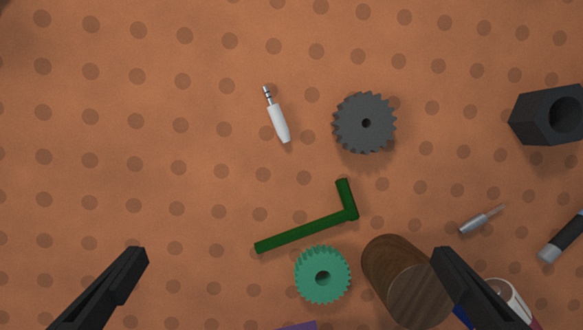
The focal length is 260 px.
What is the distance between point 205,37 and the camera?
0.171 metres

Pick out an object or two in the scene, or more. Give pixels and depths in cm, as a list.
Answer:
- hex key [316, 224]: 18.3 cm
- plug [277, 117]: 17.2 cm
- cylinder [405, 282]: 14.9 cm
- nut [561, 119]: 18.5 cm
- gear [325, 282]: 18.6 cm

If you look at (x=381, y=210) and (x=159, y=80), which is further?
(x=381, y=210)

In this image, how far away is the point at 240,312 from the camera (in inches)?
7.66

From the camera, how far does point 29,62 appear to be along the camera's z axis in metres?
0.165

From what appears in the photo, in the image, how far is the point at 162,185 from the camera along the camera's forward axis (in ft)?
0.590

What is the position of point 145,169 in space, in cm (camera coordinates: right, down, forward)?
(-10.1, 0.3, 17.8)

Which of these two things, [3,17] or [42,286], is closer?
[3,17]

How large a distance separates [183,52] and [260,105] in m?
0.060

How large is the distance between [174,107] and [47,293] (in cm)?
16.1

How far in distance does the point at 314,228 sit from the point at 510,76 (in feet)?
0.592

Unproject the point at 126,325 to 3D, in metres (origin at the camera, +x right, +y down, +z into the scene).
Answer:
(-0.121, 0.118, 0.190)

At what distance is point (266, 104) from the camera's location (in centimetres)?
17.8

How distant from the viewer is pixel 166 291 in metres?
0.189

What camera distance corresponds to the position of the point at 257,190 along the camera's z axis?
0.185m

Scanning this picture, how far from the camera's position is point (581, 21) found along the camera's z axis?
0.187 metres

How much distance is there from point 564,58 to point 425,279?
19.4cm
